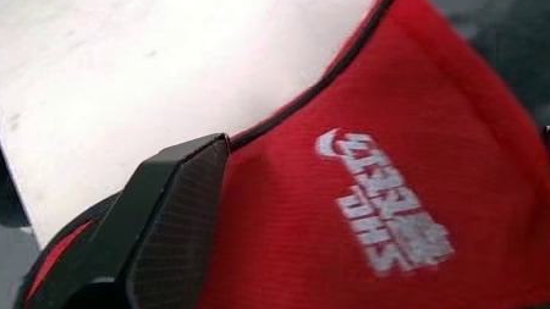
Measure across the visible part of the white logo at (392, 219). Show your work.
Physical size ≈ 3.1 cm
Endpoints: (345, 134), (419, 267)
Apparent size = √((419 − 345)² + (267 − 134)²) = 152 px
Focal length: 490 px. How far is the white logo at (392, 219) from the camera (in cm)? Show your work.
Depth = focal length × physical size ÷ apparent size = 490 × 3.1 ÷ 152 = 10.0 cm
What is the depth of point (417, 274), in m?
0.089
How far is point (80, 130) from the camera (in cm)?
14.1
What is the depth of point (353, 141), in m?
0.103
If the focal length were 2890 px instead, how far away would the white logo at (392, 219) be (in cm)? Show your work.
Depth = focal length × physical size ÷ apparent size = 2890 × 3.1 ÷ 152 = 58.9 cm
